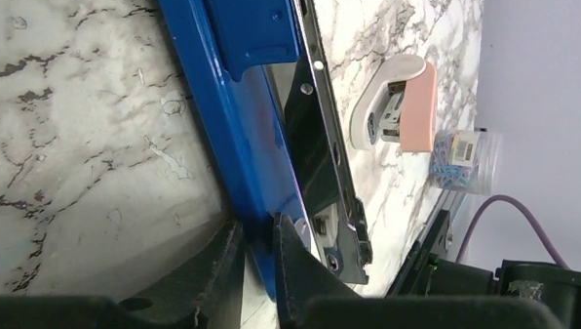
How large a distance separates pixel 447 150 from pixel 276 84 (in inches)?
11.85

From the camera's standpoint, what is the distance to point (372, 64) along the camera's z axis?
24.4cm

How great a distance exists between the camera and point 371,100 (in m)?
0.23

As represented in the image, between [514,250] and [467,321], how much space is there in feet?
2.52

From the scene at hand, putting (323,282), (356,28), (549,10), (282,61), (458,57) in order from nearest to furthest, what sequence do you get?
1. (323,282)
2. (282,61)
3. (356,28)
4. (458,57)
5. (549,10)

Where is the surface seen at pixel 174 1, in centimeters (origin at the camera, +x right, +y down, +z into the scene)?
(-2.8, -4.0, 10.3)

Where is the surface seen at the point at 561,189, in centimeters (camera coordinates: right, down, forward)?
(39.3, 3.7, 62.1)

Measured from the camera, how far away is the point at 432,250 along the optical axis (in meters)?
0.43

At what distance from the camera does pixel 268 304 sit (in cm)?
18.1

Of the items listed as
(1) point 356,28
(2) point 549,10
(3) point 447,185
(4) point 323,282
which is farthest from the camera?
(2) point 549,10

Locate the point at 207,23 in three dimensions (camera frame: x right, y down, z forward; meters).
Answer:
(-0.021, -0.036, 0.107)

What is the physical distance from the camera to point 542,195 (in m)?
0.64

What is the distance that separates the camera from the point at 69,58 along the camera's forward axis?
0.299 ft

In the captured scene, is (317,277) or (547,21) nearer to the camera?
(317,277)

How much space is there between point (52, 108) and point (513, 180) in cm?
68.3

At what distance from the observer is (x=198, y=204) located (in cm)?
13.4

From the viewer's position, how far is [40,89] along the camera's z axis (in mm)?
87

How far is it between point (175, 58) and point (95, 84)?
0.03m

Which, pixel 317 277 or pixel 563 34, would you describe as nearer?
pixel 317 277

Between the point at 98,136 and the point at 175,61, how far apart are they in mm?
31

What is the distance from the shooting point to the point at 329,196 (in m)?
0.15

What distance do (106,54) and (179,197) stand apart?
0.05 m

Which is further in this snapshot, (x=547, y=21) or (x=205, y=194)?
(x=547, y=21)
